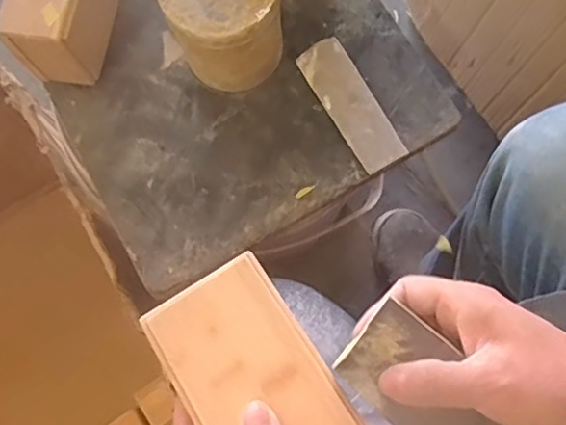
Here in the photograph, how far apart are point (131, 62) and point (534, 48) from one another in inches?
15.78

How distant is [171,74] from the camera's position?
0.49 m

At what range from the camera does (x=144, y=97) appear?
0.49 metres

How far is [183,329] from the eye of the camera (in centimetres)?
34.5

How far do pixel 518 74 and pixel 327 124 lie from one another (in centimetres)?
28.6

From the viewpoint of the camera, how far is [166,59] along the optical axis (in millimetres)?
496

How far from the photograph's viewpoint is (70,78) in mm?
486

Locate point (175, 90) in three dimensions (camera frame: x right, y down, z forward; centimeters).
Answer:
(-8.7, -9.9, 49.0)

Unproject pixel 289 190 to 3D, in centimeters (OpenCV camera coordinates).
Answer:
(0.5, -1.7, 46.6)

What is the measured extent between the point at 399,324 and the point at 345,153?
0.18 metres

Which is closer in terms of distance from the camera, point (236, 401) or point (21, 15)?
point (236, 401)

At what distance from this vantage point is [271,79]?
0.48 metres

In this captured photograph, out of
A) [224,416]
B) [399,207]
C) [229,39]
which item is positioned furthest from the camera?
[399,207]

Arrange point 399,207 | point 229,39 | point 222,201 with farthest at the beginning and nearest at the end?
point 399,207
point 222,201
point 229,39

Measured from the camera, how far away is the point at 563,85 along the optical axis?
602 millimetres

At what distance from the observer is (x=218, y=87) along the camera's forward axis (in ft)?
1.59

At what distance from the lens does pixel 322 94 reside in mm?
480

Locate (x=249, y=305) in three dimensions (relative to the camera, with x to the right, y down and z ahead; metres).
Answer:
(-0.019, 0.052, 0.346)

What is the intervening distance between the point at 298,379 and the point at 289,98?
0.24 m

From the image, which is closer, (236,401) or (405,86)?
(236,401)

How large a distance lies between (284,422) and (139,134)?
0.26m

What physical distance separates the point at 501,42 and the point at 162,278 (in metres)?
0.44

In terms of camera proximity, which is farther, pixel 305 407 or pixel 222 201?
pixel 222 201
